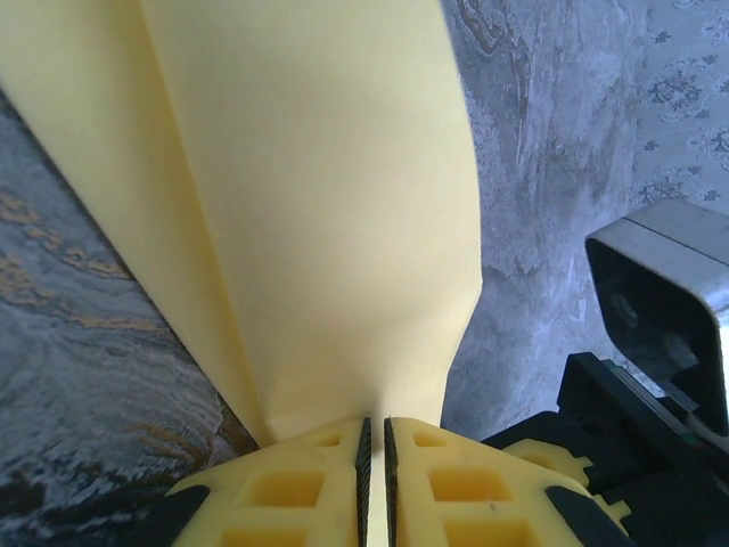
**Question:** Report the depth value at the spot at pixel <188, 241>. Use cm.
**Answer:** 6.1 cm

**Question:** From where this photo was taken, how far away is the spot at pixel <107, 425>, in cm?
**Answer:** 5.9 cm

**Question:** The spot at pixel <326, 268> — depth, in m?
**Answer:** 0.076 m

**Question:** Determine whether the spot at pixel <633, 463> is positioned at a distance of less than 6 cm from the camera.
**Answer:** no

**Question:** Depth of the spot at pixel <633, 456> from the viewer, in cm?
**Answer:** 12.2 cm

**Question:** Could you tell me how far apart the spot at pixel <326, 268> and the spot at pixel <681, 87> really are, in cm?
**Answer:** 58.5 cm

